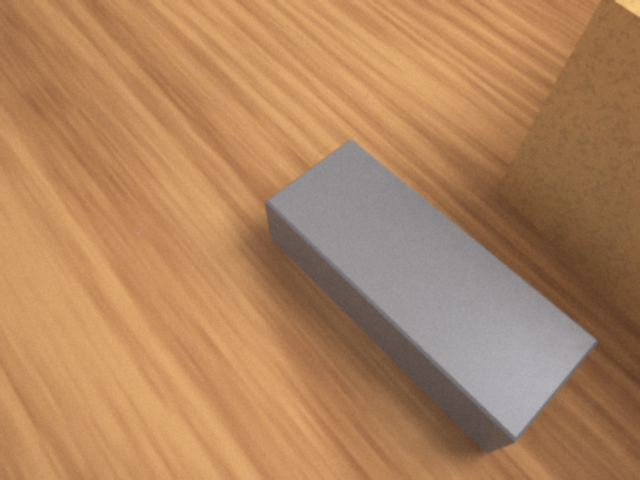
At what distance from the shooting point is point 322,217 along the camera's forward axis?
230 mm

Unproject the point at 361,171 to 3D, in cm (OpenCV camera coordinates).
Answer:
(2.0, -3.3, 24.3)

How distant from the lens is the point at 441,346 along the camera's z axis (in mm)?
202

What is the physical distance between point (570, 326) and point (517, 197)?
8.8 cm

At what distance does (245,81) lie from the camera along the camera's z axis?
0.321 meters

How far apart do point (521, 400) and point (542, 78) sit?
0.223 meters

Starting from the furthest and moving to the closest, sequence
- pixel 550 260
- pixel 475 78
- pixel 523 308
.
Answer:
pixel 475 78 → pixel 550 260 → pixel 523 308

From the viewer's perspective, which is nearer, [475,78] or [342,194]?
[342,194]

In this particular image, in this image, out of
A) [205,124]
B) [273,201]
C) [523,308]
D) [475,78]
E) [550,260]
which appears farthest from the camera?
[475,78]

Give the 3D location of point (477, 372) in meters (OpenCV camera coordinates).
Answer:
(0.061, 0.051, 0.197)

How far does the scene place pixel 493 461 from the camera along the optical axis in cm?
21.6

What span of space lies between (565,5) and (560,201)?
19.6 cm

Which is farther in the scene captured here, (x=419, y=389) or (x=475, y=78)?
(x=475, y=78)

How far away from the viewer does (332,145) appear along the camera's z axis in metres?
0.297

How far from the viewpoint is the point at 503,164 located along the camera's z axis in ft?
0.959

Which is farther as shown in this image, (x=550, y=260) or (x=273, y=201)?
(x=550, y=260)

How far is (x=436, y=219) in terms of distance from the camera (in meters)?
0.231

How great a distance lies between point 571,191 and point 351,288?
4.54 inches

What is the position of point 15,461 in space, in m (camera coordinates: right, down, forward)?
(-0.128, 0.093, 0.213)

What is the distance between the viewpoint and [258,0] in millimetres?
360

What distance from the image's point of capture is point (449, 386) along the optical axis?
0.660 ft
